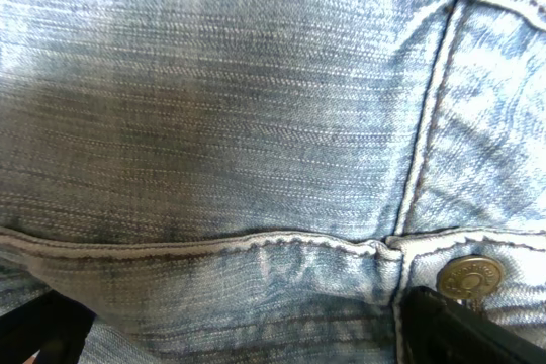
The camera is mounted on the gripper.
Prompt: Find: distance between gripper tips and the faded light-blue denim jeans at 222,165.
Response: About 0.041m

